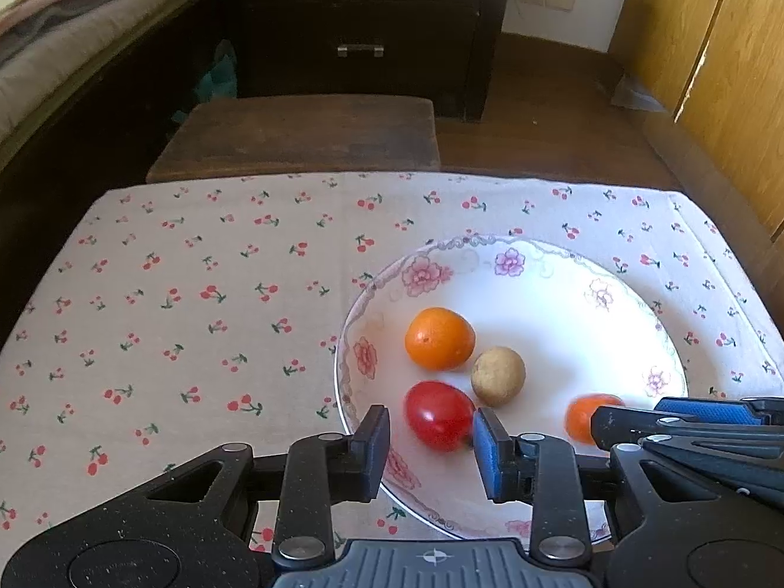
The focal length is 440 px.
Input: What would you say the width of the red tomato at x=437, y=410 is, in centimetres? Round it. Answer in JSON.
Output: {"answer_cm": 3}
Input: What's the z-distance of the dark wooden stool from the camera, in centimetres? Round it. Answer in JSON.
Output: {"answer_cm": 39}
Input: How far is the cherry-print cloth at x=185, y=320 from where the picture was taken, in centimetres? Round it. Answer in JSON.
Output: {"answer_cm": 25}
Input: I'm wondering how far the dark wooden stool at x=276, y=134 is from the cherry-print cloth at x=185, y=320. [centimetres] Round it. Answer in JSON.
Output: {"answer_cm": 23}
